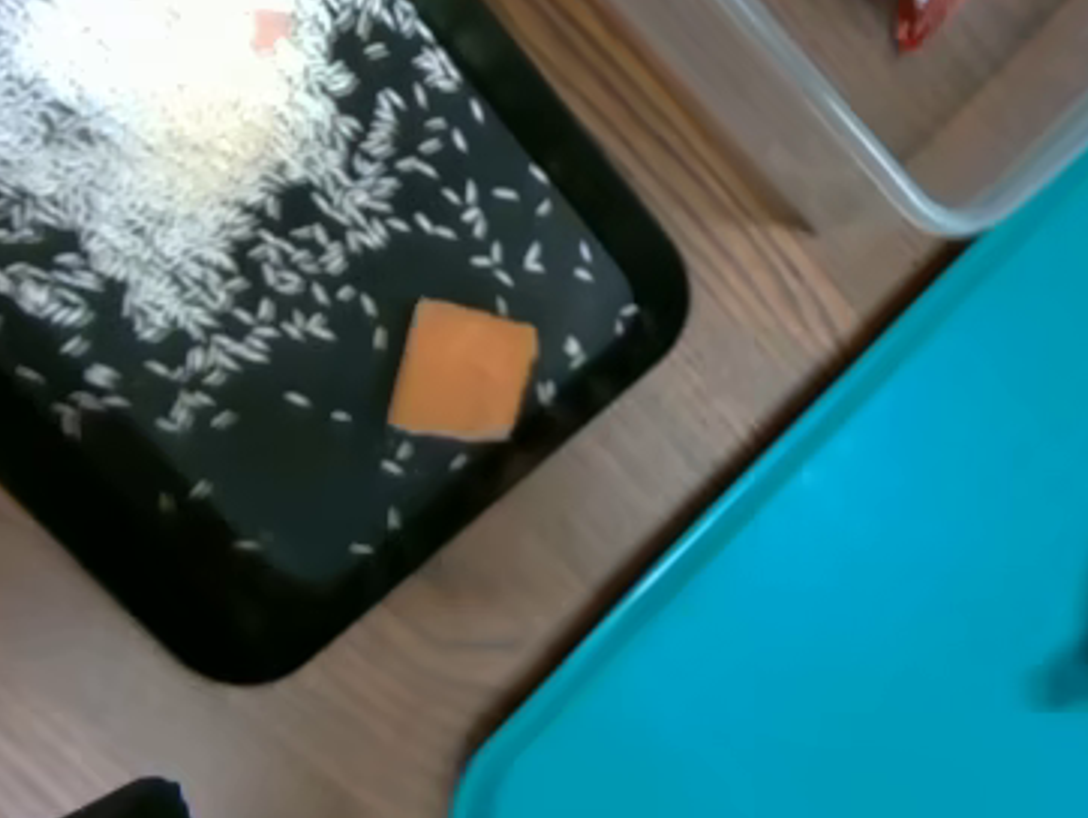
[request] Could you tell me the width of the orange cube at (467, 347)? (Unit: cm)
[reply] about 3.6 cm
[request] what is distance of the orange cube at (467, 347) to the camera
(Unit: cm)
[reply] about 29.4 cm
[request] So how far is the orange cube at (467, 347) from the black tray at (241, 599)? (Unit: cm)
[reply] about 11.0 cm
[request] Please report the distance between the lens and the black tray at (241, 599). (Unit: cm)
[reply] about 31.1 cm
